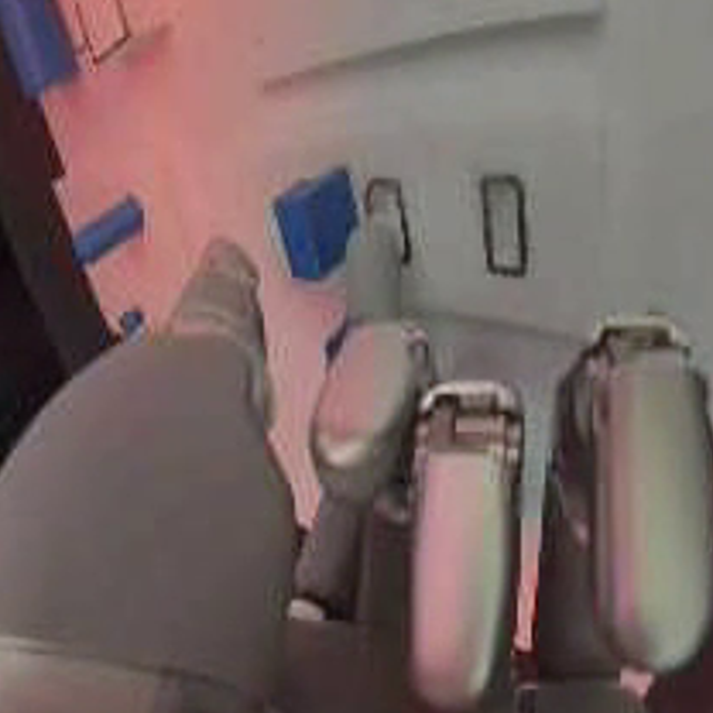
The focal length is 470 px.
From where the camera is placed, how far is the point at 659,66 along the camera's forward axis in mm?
88

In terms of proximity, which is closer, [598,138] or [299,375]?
[598,138]

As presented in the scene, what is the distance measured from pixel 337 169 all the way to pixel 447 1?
0.187 ft

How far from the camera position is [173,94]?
177 mm

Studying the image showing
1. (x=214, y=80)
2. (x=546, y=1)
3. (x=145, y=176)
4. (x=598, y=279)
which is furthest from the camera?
(x=145, y=176)

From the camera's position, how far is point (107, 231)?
0.677 ft

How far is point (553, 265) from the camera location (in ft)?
0.40

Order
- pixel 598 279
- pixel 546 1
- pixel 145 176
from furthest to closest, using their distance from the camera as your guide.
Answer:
1. pixel 145 176
2. pixel 598 279
3. pixel 546 1

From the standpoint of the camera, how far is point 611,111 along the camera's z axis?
99 millimetres

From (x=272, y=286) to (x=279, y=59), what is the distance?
0.08 metres

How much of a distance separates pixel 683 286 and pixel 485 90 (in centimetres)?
6.6

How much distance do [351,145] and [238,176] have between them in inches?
2.30

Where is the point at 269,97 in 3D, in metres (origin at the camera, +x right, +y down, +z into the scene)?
(-0.029, -0.073, 0.152)

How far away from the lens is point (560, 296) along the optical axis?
0.12 metres

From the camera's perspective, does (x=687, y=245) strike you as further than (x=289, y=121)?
No

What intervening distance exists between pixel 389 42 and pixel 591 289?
7.5cm

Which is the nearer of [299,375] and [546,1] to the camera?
[546,1]

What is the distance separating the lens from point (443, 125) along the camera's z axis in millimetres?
121

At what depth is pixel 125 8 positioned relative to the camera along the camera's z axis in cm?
14.6

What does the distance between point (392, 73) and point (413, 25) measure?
0.02m

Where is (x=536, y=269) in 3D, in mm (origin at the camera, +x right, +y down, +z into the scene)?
(50, -19, 125)

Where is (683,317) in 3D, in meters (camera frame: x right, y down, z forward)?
(0.089, -0.008, 0.111)

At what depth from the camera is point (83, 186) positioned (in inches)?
10.05
